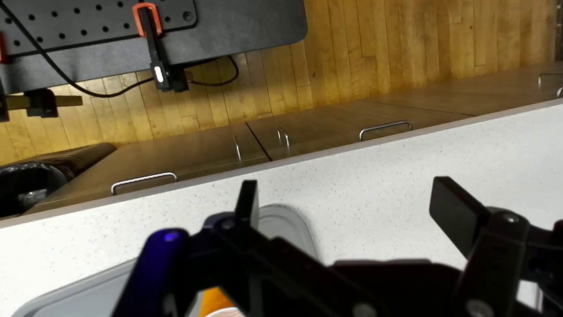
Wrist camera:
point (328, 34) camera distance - 52.5 inches.
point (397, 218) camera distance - 19.5 inches.
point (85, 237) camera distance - 15.9 inches.
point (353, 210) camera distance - 18.7 inches.
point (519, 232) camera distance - 4.1 inches.
